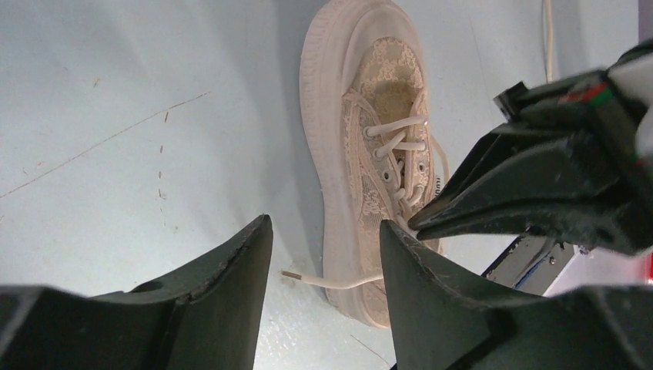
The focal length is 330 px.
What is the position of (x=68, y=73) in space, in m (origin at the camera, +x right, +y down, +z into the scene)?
(-0.137, -0.059, 0.173)

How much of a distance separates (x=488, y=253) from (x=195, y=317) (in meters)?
0.42

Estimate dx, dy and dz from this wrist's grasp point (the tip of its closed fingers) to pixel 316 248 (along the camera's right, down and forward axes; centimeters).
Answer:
(-0.8, 3.4, 12.3)

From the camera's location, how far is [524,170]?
0.14 meters

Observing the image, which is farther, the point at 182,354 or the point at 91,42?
the point at 91,42

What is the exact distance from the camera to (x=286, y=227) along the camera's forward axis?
0.834ft

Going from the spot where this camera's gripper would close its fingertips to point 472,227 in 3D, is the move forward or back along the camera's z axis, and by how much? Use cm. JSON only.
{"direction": "forward", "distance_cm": 3.6}

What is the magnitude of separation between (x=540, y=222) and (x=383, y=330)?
22.0 centimetres

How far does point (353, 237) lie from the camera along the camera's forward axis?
0.761ft

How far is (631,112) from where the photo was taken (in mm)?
119

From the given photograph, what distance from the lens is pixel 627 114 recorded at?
0.383ft

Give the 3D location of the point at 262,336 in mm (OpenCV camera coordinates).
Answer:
(-52, 117, 256)

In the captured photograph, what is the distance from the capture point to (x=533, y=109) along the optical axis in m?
0.15

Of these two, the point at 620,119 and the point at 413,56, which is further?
the point at 413,56

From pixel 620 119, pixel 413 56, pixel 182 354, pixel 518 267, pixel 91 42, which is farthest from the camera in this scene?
pixel 518 267

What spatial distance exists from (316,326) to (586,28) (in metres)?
0.54

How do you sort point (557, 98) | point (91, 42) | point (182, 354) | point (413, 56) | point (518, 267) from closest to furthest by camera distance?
1. point (182, 354)
2. point (557, 98)
3. point (91, 42)
4. point (413, 56)
5. point (518, 267)

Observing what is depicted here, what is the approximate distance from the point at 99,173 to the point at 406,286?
0.592ft

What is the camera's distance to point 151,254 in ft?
0.68

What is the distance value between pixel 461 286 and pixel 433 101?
10.87 inches

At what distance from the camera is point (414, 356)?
0.298 ft

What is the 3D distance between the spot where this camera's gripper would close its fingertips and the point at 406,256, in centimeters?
5.6

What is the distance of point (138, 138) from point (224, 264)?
0.14 metres

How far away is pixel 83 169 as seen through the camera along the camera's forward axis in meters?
0.18

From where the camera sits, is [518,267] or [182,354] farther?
[518,267]

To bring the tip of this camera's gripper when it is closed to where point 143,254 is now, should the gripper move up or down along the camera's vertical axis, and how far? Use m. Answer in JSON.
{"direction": "down", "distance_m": 0.025}

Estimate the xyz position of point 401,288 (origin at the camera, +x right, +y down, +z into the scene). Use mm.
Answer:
(23, 33, 105)
